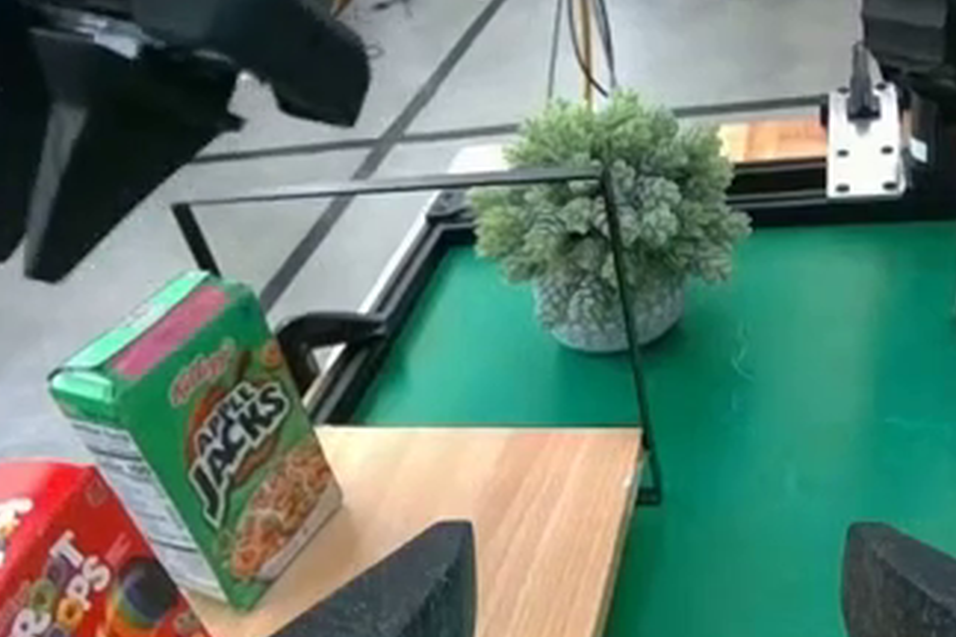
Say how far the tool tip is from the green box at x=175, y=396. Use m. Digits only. 0.292
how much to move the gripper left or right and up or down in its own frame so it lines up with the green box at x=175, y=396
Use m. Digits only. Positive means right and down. [-0.159, 0.066]
